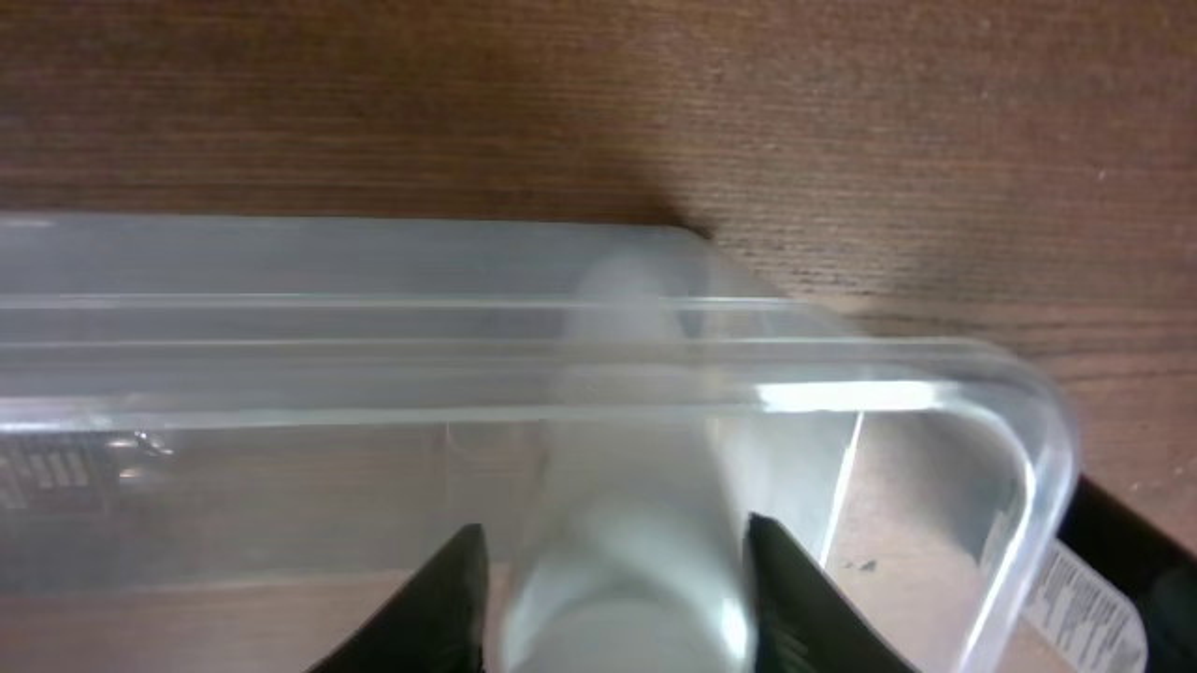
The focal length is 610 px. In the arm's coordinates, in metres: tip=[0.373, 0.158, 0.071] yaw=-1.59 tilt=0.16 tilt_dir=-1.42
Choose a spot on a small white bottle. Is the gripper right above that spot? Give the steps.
Small white bottle: pixel (627, 550)
Spot straight below the gripper: (550, 350)
Offset right in the picture: about 0.002 m
Offset up in the picture: about 0.015 m (measured in the arm's xy plane; from this camera angle, the point appears below the landing spot)
Picture right, in the arm's axes = (cos(yaw), sin(yaw)) = (cos(-1.59), sin(-1.59)) = (-0.019, -1.000)
Picture up, in the arm's axes = (-sin(yaw), cos(yaw)) = (1.000, -0.019)
Move = offset right * picture right + offset up * picture up = 0.002 * (-0.019, -1.000) + 0.015 * (1.000, -0.019) = (0.015, -0.002) m
Target = tip + move = (0.373, 0.158) + (0.015, -0.002) = (0.388, 0.156) m
Length of the move = sqrt(0.015^2 + (-0.002)^2) = 0.015 m
Lined up (within 0.02 m)? 0.015 < 0.02, so yes
